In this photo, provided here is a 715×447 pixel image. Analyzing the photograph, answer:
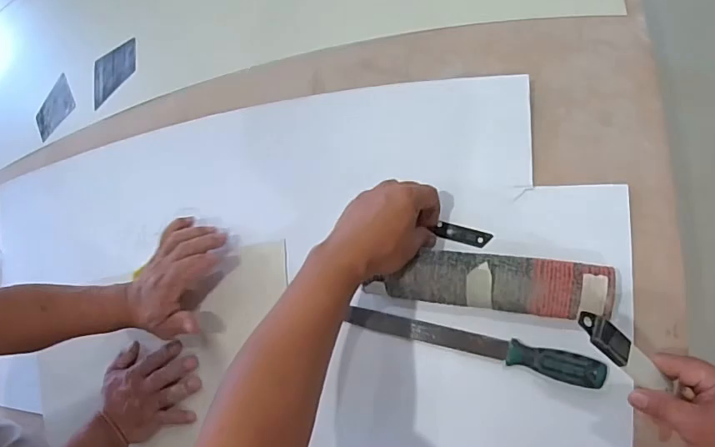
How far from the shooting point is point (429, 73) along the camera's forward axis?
58.4cm

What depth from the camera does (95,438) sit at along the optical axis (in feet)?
1.912

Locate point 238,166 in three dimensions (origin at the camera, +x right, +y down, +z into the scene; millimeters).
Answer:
(-152, -74, 636)

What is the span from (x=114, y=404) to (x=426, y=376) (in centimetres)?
43.3

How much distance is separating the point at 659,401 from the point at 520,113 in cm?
33.0

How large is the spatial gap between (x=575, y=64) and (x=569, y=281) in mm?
256

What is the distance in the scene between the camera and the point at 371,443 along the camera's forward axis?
0.529 m

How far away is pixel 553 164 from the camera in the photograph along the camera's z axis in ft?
1.695

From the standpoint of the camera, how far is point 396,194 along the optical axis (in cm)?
47.6

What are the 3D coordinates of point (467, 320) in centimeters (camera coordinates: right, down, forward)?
(11.3, 10.0, 51.6)

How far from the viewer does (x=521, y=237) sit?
1.695ft

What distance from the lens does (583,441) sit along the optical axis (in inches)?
17.65

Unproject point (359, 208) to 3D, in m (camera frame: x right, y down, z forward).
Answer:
(0.002, -0.014, 0.481)

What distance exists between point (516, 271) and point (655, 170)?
191 mm

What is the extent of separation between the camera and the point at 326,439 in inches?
21.66

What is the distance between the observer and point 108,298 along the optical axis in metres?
0.591

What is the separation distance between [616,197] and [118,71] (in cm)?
76.6
